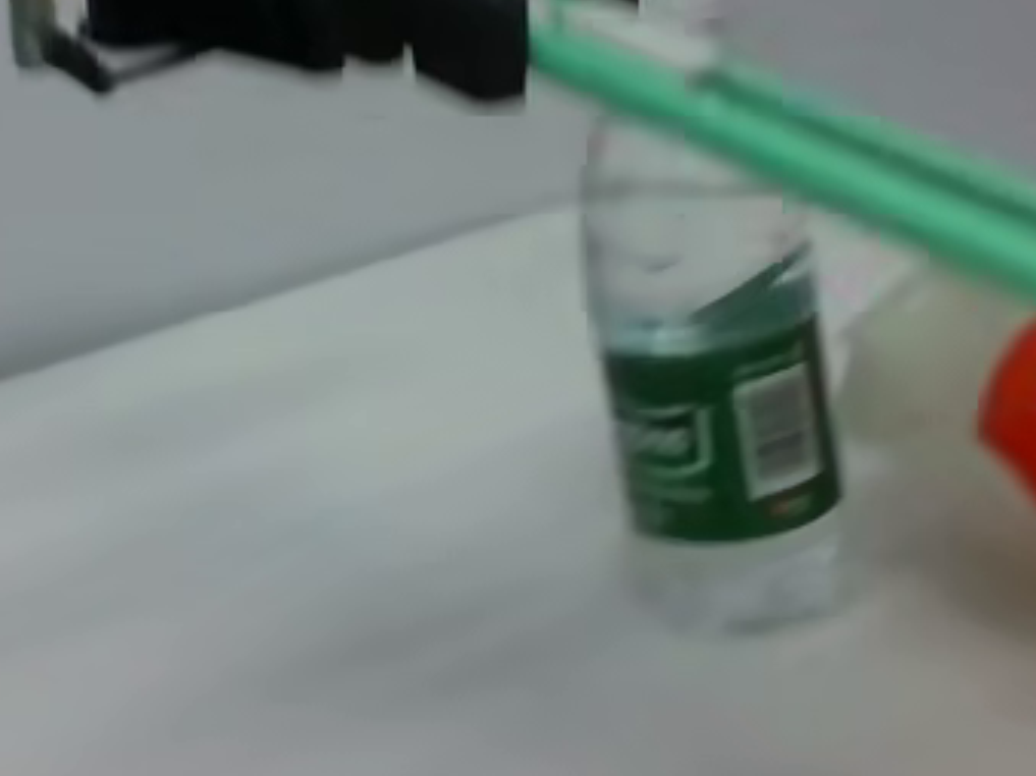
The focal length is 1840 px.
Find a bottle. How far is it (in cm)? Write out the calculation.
Pixel: (701, 255)
Edges: (609, 385), (824, 357)
Size in the image = √((824 - 609)² + (385 - 357)²) = 217 px
Physical size ≈ 5.5 cm
Distance = focal length · physical size / size in the image = 1840 · 5.5 / 217 = 46.6 cm
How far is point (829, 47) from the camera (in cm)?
80.6
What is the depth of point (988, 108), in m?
0.722
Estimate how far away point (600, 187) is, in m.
0.474
